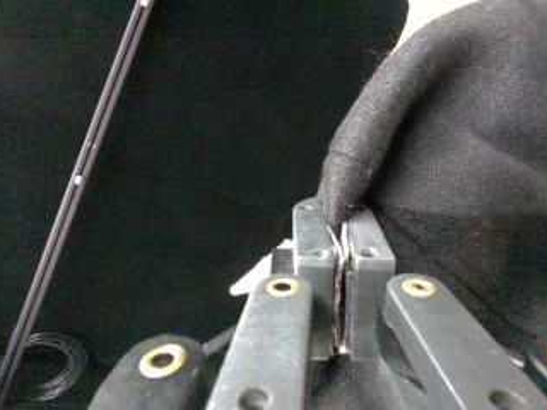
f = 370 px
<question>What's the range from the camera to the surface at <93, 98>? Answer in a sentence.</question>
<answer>Looking through the camera, the surface at <93, 98> is about 105.5 cm away.</answer>
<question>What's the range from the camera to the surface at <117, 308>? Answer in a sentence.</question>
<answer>Looking through the camera, the surface at <117, 308> is about 127.3 cm away.</answer>
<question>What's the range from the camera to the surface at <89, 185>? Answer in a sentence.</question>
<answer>Looking through the camera, the surface at <89, 185> is about 112.8 cm away.</answer>
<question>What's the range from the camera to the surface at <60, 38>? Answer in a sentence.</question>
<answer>Looking through the camera, the surface at <60, 38> is about 99.7 cm away.</answer>
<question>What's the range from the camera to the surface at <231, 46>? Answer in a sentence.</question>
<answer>Looking through the camera, the surface at <231, 46> is about 112.6 cm away.</answer>
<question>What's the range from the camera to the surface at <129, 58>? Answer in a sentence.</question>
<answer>Looking through the camera, the surface at <129, 58> is about 103.2 cm away.</answer>
